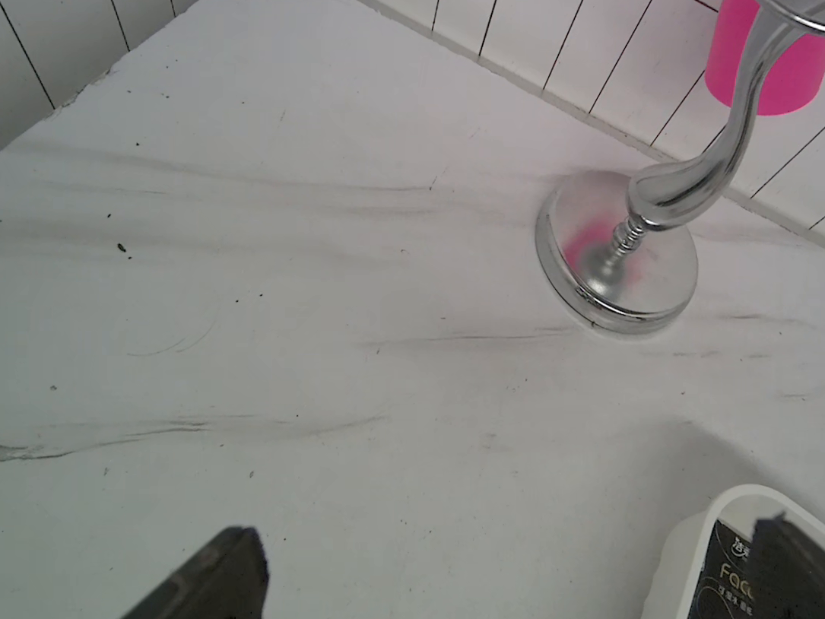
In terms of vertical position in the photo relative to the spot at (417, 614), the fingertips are further up.
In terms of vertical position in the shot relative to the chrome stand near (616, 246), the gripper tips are further down.
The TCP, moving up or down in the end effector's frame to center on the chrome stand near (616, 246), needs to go 0.099 metres down.
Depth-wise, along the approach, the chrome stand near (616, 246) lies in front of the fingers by 0.321 metres.
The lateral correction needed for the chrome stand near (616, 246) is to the right.
